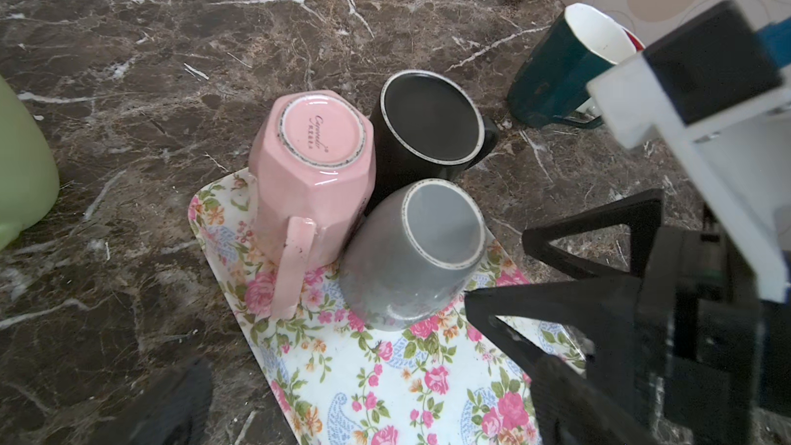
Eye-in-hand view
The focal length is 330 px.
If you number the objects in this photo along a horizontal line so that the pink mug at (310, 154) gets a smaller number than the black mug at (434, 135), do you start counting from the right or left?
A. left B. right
A. left
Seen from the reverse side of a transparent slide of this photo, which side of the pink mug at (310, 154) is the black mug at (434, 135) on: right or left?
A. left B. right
A. left
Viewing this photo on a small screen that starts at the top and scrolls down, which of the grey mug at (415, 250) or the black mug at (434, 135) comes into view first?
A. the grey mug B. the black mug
B. the black mug
